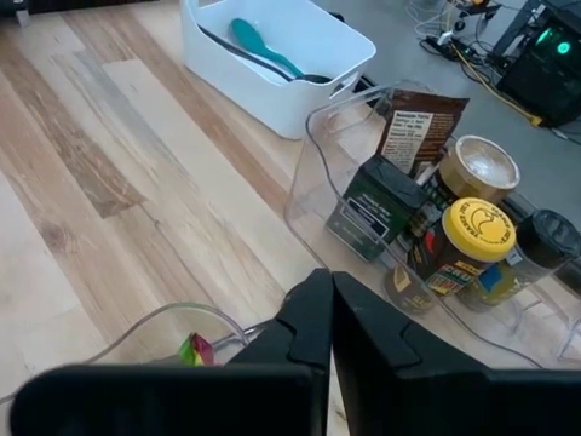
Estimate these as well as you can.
Q: Of point 79,357 and the white bin at 272,102, which sits deeper in the scene?
A: The white bin at 272,102
Q: What's the depth to point 429,42?
A: 261.8 cm
Q: How far back from the lens is point 485,147?
A: 32.7 cm
Q: Looking at this photo, what's the depth of point 326,245?
A: 36.9 cm
Q: I need to know if point 0,367 is closer than 32 cm to the camera. True or false?
A: True
